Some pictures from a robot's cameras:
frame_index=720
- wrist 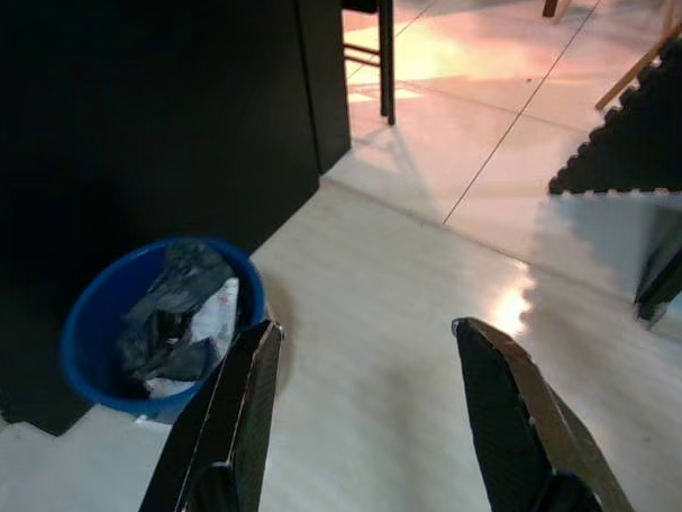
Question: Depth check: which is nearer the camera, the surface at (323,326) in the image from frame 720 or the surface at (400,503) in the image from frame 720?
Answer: surface at (400,503) in the image from frame 720

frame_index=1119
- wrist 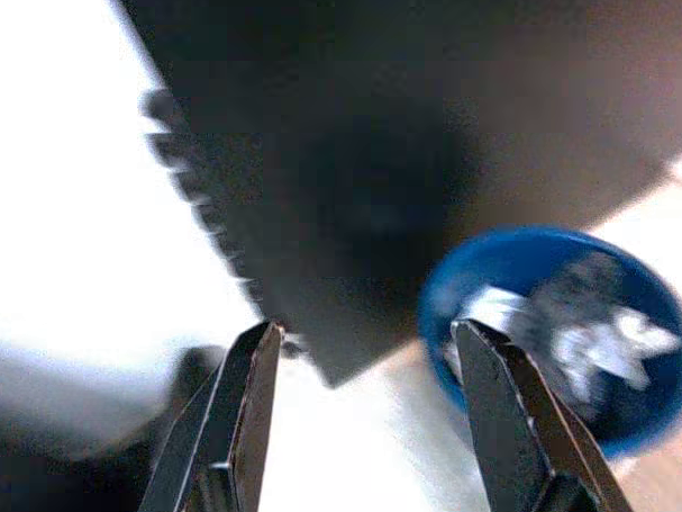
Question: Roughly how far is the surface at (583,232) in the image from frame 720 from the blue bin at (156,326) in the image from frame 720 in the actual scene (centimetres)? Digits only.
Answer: 95.0

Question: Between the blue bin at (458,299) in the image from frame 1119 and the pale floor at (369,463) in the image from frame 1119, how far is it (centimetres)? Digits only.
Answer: 30.8

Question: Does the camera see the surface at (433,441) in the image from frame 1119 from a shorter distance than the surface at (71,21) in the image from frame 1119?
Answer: no

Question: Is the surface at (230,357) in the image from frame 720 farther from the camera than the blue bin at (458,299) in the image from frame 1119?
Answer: no

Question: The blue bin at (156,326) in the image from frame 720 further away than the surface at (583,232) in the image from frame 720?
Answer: no

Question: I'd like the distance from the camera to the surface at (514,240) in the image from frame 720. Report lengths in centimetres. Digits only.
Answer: 107.7

